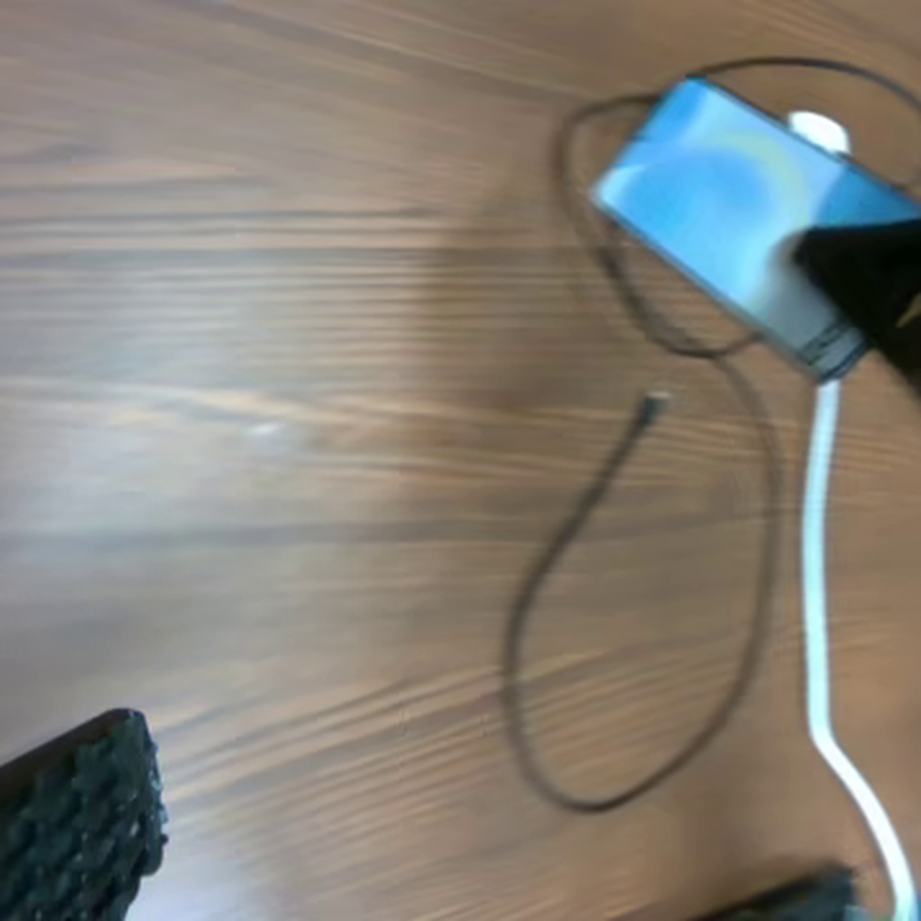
**Question:** Give the along-axis distance from the fingertip plane to the phone at (720,188).
**Answer:** roughly 31.0 centimetres

**Question:** Is the phone at (720,188) leftwards compared to the claw? Reply YES or NO.
**Answer:** NO

